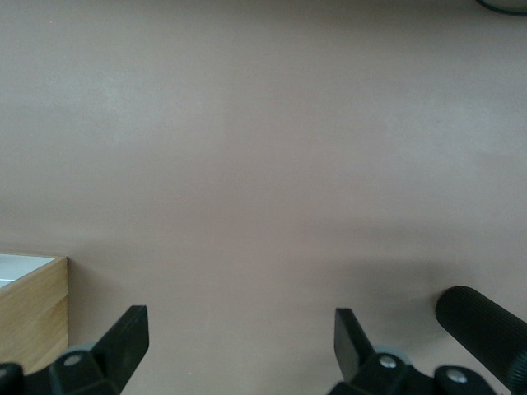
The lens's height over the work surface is 22.3 inches.
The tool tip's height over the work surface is 16.3 inches.
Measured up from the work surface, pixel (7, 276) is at 3.9 inches.
